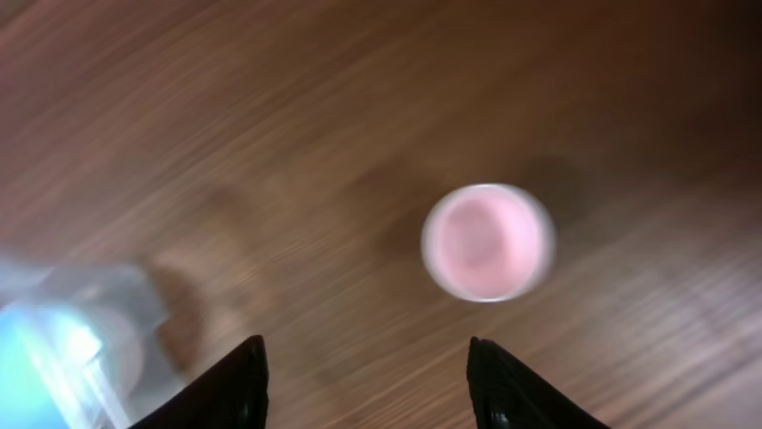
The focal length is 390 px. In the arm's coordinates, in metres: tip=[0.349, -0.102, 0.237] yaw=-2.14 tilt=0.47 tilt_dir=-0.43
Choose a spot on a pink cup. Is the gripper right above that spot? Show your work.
Pink cup: at (488, 240)
Spot straight below the gripper: (398, 262)
Error right in the picture ≈ 0.069 m
Error up in the picture ≈ 0.022 m
Picture right, in the arm's axes = (cos(yaw), sin(yaw)) = (cos(-2.14), sin(-2.14)) = (-0.539, -0.842)
Picture up, in the arm's axes = (-sin(yaw), cos(yaw)) = (0.842, -0.539)
Move = error right × picture right + error up × picture up = 0.069 × (-0.539, -0.842) + 0.022 × (0.842, -0.539) = (-0.019, -0.070) m
Target = tip + move = (0.349, -0.102) + (-0.019, -0.070) = (0.330, -0.172) m
Distance to move = √((-0.019)² + (-0.070)²) = 0.073 m
Lined up (within 0.02 m)? 0.073 ≥ 0.02, so no
